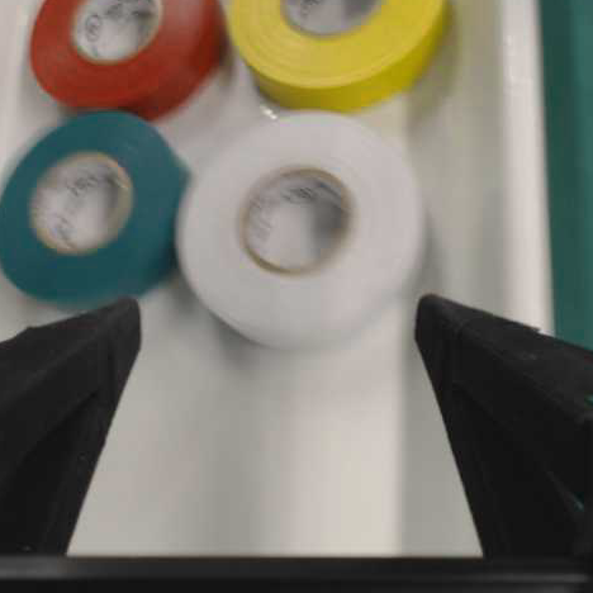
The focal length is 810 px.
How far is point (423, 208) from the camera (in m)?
0.261
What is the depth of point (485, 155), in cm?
24.3
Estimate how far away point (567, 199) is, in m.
0.251
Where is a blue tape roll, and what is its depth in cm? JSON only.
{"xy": [52, 270], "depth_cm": 27.3}
